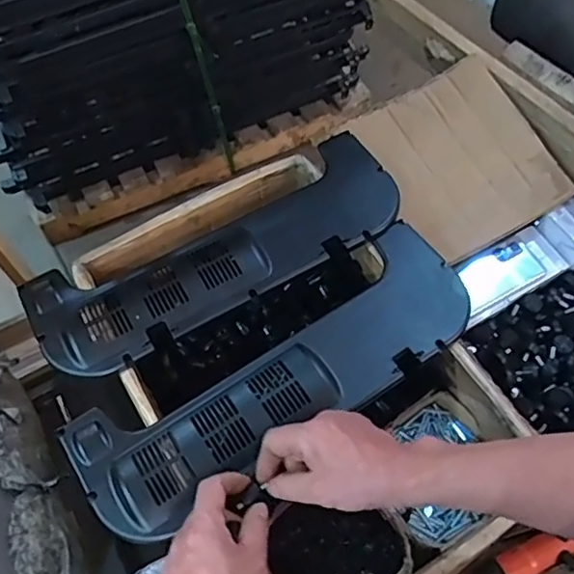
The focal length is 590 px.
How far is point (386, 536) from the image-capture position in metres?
0.68

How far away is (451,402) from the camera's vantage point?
2.467ft

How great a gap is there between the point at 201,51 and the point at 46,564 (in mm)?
1211

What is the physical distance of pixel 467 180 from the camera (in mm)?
853

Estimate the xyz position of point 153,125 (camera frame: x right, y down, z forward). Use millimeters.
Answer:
(-400, -484, 1789)

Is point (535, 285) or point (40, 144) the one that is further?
point (40, 144)

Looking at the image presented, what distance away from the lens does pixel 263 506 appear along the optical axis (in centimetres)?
55.4

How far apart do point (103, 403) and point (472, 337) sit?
21.70 inches

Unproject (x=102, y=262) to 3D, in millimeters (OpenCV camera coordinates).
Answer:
(-232, -30, 746)

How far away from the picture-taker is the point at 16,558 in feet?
1.84

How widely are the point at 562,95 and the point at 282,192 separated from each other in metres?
0.51

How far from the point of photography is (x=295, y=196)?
0.81 meters

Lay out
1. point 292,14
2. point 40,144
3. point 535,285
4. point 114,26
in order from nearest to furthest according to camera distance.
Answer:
1. point 535,285
2. point 114,26
3. point 40,144
4. point 292,14

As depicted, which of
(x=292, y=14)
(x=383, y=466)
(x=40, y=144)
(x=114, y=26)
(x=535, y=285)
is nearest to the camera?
(x=383, y=466)

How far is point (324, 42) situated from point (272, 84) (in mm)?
206

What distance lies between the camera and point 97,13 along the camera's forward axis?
131.6 centimetres

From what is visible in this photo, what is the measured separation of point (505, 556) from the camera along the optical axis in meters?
0.74

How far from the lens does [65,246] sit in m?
1.82

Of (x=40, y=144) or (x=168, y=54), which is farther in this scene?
(x=40, y=144)

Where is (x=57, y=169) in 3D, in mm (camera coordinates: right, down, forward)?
(-702, -360, 1817)

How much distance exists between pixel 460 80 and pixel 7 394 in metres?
0.77

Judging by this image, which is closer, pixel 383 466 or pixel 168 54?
pixel 383 466

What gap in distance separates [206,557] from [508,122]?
740mm
